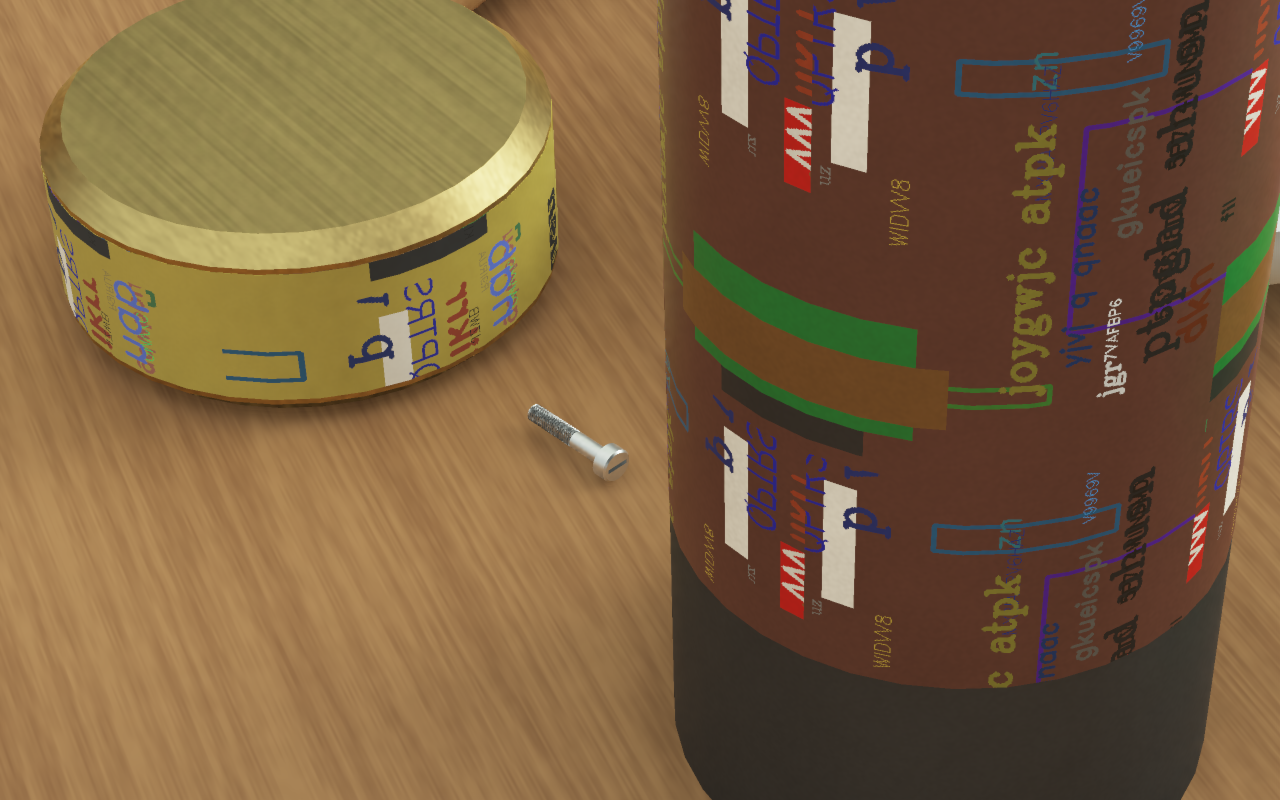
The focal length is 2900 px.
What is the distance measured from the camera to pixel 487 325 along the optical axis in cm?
47.5

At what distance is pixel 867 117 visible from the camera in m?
0.313

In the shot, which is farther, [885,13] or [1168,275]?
[1168,275]

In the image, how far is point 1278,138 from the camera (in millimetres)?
336

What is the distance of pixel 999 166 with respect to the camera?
31.4 centimetres

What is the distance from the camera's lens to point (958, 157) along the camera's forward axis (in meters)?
0.313

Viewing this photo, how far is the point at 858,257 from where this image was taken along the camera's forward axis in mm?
325

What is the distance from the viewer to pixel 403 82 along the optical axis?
1.587ft

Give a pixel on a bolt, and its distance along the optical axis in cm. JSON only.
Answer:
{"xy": [601, 456], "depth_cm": 45.4}

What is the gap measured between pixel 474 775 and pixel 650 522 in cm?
5.8

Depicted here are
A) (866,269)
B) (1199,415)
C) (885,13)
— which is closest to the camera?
(885,13)

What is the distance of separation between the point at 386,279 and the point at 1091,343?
15.6cm

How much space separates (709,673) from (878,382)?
0.224ft

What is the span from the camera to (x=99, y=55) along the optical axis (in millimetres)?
493

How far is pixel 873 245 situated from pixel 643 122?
216mm

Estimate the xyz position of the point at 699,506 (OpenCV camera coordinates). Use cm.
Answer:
(0.8, 1.4, 37.2)

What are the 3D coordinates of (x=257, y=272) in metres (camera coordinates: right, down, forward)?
(-0.059, -0.020, 0.451)

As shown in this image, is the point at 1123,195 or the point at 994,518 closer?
the point at 1123,195
